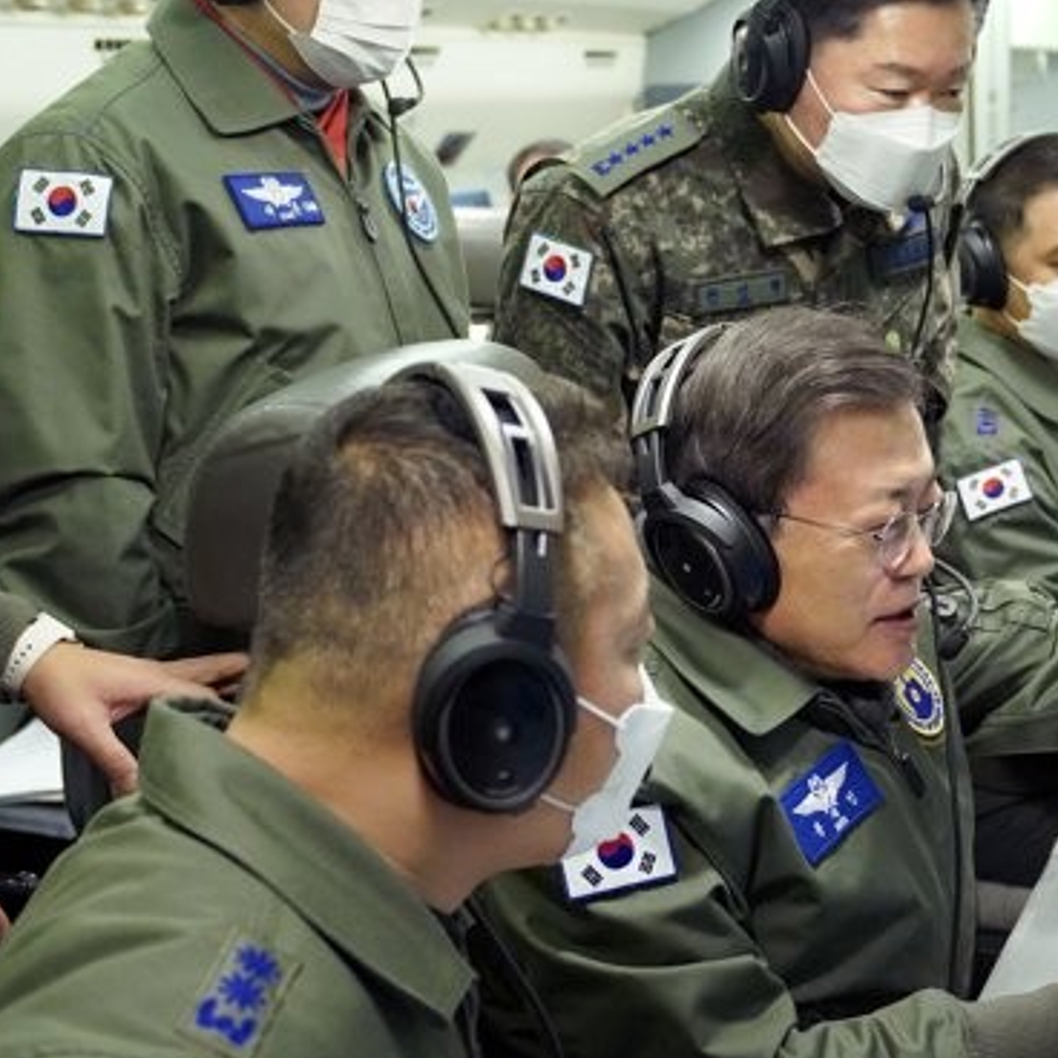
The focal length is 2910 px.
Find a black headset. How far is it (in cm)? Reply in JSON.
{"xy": [507, 636], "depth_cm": 133.1}
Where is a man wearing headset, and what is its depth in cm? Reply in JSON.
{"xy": [861, 797], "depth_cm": 184.5}
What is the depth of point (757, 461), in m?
1.803
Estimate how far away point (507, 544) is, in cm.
135.4
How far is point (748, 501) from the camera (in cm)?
181.0
